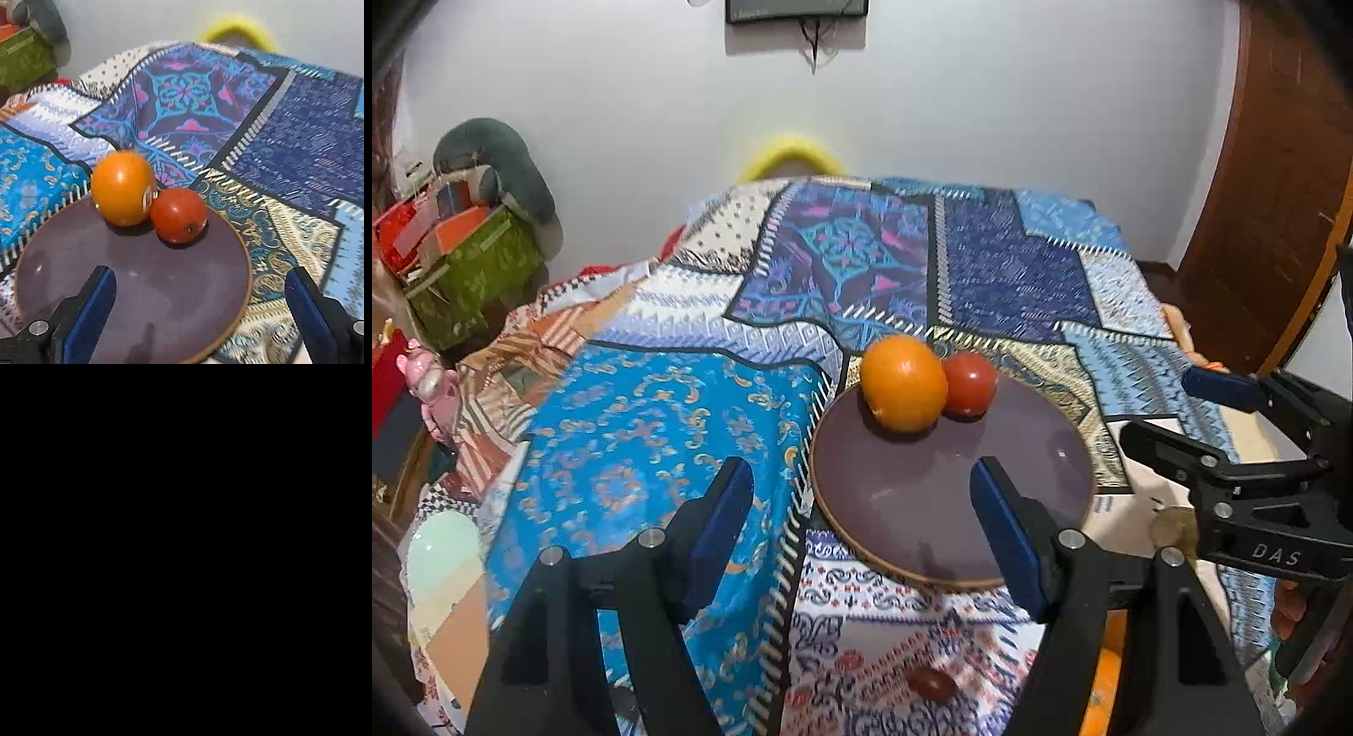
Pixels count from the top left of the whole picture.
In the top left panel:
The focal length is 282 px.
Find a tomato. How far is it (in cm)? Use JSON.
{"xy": [178, 216], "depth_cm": 23.4}
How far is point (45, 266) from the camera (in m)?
0.214
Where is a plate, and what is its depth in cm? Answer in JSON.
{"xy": [161, 309], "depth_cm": 20.0}
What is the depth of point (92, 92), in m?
0.389
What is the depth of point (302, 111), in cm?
37.7
